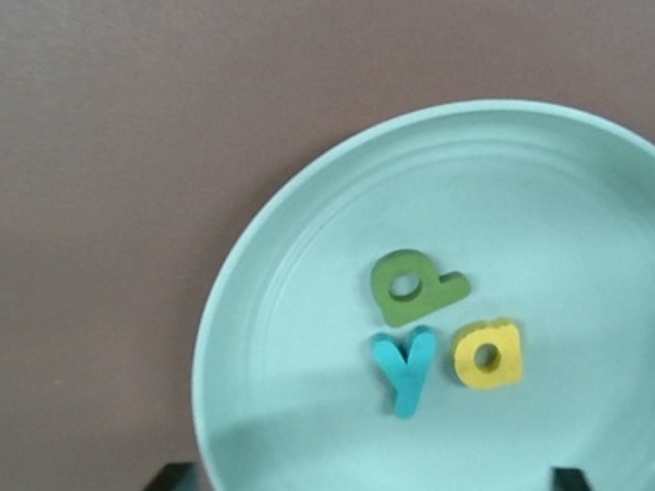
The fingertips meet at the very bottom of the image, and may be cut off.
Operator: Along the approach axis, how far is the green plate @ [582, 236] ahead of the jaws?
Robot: 3.2 in.
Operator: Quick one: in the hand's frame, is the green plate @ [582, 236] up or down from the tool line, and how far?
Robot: 2.2 in up.
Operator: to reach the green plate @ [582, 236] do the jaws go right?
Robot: Yep.
